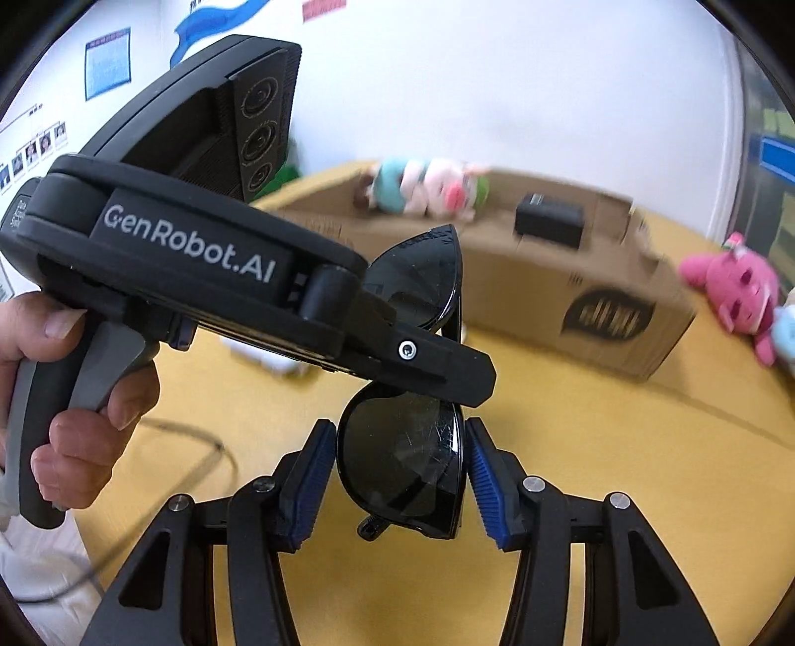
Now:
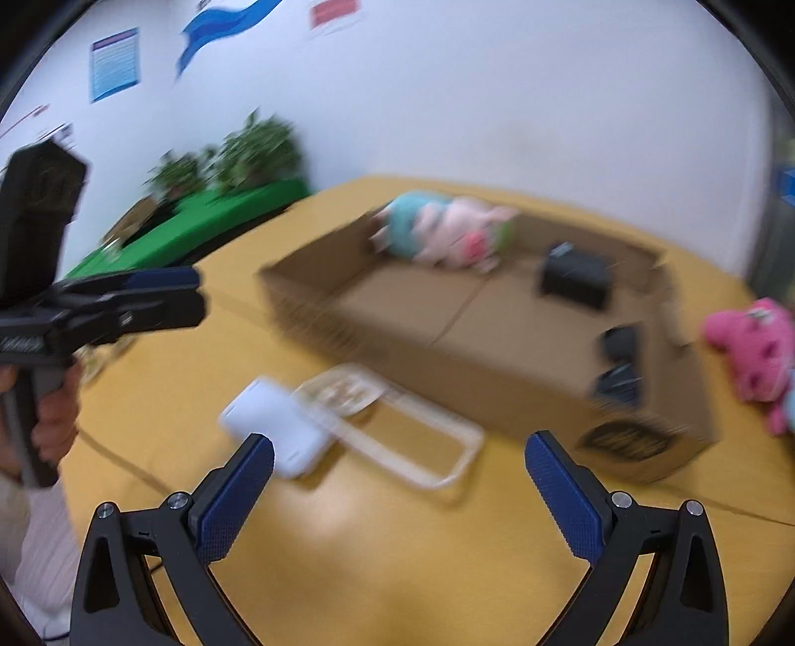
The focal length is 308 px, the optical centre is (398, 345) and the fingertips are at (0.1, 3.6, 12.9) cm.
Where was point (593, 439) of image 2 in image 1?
[577, 317]
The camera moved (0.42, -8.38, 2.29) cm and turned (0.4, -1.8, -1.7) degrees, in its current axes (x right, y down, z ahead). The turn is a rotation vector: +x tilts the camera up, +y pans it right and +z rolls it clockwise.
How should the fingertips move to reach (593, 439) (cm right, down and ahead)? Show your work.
Same point in image 1: (577, 317)
Lens distortion: too large to triangulate
Depth by eye ≈ 18.3 cm
Right of the camera ≈ 14.2 cm
Down from the camera ≈ 6.8 cm
Offset = (right, down, depth) - fingertips = (14.2, 6.8, 18.3) - (0.1, 3.6, 12.9) = (14.1, 3.2, 5.4) cm
Between the fingers? no
